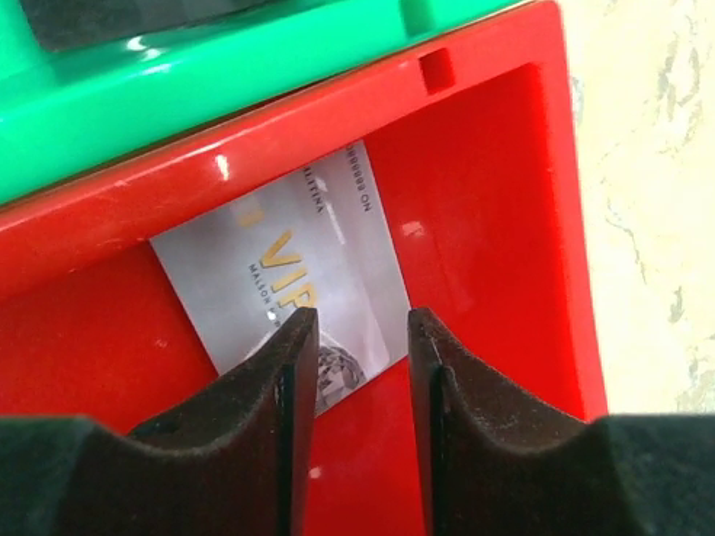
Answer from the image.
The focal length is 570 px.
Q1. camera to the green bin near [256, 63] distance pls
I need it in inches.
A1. Estimated at 3.2 inches.

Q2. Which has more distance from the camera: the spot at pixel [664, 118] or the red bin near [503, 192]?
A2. It's the spot at pixel [664, 118].

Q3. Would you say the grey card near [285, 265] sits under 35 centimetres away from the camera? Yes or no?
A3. Yes.

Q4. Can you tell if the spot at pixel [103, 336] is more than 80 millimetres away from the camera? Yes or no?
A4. Yes.

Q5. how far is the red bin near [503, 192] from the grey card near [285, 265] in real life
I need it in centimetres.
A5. Around 6.9 centimetres, point to point.

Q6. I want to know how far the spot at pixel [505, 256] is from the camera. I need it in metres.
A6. Estimated at 0.148 metres.

